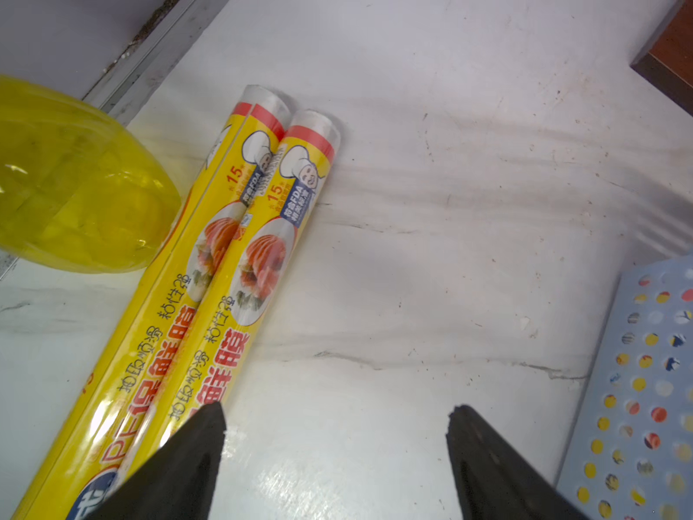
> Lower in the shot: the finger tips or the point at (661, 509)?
the point at (661, 509)
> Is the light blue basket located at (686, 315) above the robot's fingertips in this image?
yes
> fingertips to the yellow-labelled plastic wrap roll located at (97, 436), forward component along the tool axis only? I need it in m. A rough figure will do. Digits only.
0.04
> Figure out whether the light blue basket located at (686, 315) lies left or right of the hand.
right
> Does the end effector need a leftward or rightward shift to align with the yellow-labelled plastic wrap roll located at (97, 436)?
left
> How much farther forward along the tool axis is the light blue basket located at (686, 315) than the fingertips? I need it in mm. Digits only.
78
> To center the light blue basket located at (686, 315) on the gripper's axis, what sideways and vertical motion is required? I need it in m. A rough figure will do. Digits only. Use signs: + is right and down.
0.21, 0.02
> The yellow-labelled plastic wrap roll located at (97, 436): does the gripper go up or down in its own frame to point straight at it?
down
